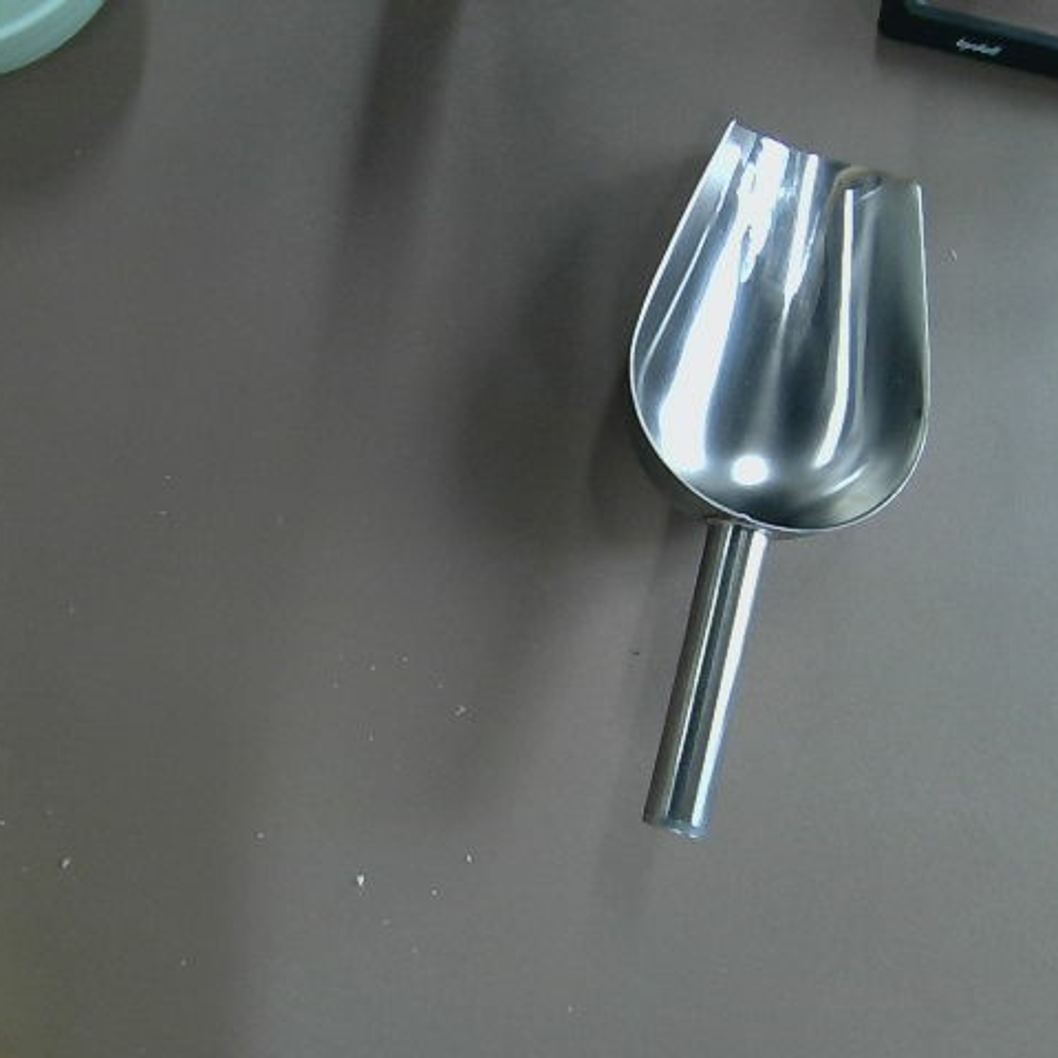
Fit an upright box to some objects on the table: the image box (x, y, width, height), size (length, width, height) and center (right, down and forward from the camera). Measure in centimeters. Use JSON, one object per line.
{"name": "metal scoop", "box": [630, 123, 298, 715], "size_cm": [22.4, 9.2, 5.4], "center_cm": [7.1, -2.0, 33.9]}

